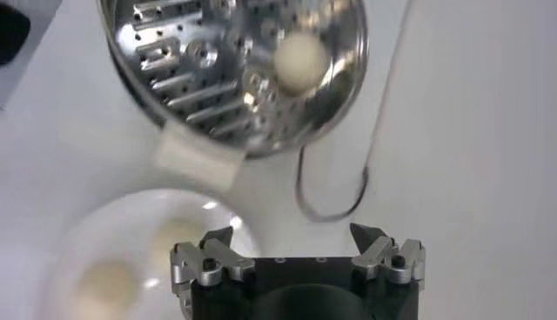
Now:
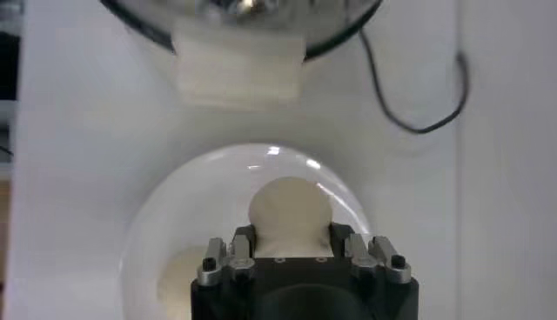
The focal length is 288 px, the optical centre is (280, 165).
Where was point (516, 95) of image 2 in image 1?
[396, 208]
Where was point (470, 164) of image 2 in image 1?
[352, 250]
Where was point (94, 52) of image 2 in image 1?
[91, 82]
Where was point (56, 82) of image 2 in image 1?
[49, 95]
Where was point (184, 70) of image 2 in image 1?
[165, 154]
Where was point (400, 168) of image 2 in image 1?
[301, 239]
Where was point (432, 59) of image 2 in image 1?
[346, 166]
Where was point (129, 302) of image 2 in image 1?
[43, 295]
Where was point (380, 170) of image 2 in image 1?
[286, 236]
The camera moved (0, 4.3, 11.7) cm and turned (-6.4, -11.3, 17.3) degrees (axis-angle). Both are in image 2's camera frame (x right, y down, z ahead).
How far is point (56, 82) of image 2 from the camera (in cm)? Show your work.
Same point in image 1: (49, 95)
Lens distortion: small
Without the rotation = (49, 95) rotated by (6.4, 11.3, -17.3) degrees = (114, 129)
Parallax in x = 114 − 56 = 58 px
Pixels from centre = 114 − 280 = -166 px
Depth = (focal length × move right − pixels from centre × move ahead) ÷ parallax = (288 × 0 − (-166) × 11.7) ÷ 58 = (0 − (-1942.2)) ÷ 58 = 1942.2 ÷ 58 = 33.5 cm
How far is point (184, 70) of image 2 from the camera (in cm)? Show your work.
Same point in image 1: (165, 154)
Lens distortion: small
Without the rotation = (165, 154) rotated by (6.4, 11.3, -17.3) degrees = (223, 148)
Parallax in y = 148 − 70 = 78 px
Pixels from centre = 148 − 165 = -17 px
Depth = (focal length × move down − pixels from centre × move ahead) ÷ parallax = (288 × 4.3 − (-17) × 11.7) ÷ 78 = (1238.4 − (-198.9)) ÷ 78 = 1437.3 ÷ 78 = 18.4 cm
